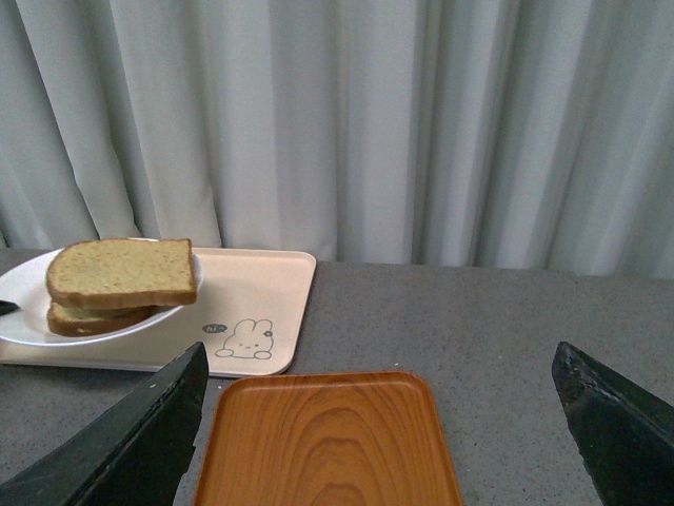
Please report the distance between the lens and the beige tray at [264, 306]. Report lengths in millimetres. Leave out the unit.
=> 579
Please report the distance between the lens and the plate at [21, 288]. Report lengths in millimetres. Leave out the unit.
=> 517
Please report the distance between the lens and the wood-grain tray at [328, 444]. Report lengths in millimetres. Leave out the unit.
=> 393
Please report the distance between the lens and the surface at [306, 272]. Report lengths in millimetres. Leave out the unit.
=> 656
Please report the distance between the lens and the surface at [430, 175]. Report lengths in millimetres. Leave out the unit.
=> 630
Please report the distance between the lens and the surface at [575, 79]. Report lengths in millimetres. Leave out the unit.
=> 534
